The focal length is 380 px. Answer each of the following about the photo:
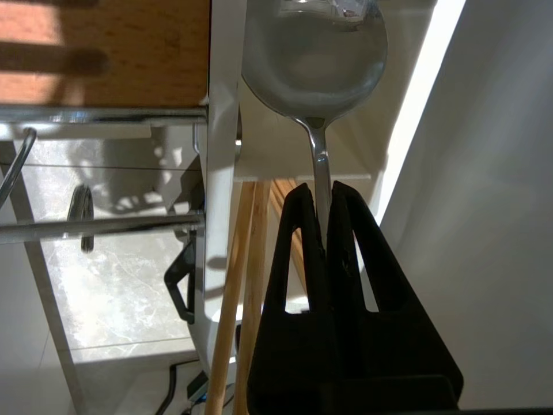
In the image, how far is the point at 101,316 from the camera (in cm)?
97.9

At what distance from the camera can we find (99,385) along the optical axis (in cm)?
115.7

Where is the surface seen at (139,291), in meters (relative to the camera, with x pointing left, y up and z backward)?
(0.348, -0.214, -0.954)

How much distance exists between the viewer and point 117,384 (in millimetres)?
1173

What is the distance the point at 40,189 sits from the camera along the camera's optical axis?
2.425 ft

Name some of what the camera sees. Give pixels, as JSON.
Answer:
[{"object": "silver spoon", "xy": [315, 64]}]

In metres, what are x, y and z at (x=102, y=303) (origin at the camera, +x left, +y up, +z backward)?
(0.439, -0.243, -0.951)

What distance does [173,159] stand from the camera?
2.466 ft

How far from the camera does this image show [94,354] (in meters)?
1.063

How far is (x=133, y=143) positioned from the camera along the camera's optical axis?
2.365ft

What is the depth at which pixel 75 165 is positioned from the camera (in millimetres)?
723
